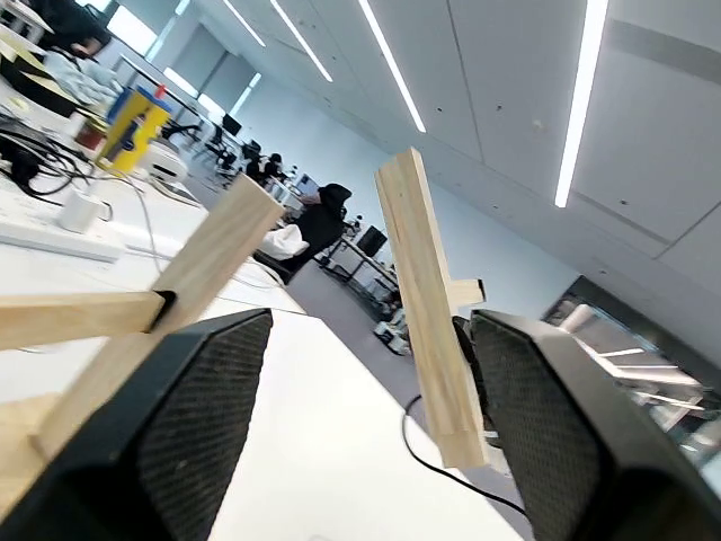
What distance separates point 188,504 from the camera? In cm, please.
6.1

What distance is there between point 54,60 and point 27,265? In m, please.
1.348

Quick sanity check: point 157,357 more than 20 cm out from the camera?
Nope

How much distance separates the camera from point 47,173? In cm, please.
57.8

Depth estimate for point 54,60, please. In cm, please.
117.9

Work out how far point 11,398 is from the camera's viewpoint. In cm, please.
24.7

